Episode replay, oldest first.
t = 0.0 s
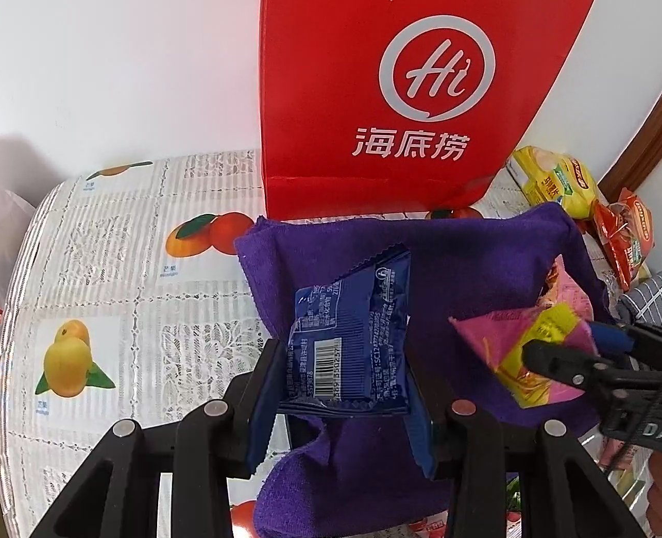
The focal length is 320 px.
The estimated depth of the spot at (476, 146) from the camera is 23.3 cm.
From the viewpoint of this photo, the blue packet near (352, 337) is 10.7 cm away.
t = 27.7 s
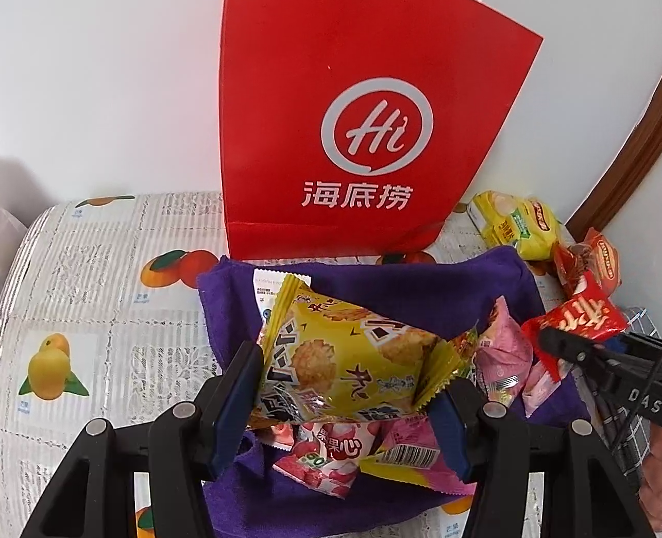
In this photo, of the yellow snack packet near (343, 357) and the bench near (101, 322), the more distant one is the bench.
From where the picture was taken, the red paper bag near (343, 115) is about 19.8 cm away.
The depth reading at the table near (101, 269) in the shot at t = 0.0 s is 22.8 cm.
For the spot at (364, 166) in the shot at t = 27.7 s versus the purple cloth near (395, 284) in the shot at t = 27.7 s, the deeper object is the purple cloth near (395, 284) in the shot at t = 27.7 s.
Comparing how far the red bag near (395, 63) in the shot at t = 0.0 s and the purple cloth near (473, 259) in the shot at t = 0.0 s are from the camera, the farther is the purple cloth.
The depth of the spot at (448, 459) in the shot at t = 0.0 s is 6.2 cm.
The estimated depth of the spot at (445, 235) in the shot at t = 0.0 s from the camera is 25.8 cm.
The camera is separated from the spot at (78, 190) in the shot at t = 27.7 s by 30.8 cm.
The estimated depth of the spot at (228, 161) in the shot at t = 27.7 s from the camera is 21.7 cm.
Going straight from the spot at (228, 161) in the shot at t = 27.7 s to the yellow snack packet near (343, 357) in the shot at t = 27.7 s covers 18.0 cm.
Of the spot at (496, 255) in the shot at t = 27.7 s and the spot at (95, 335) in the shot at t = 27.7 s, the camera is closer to the spot at (95, 335) in the shot at t = 27.7 s.
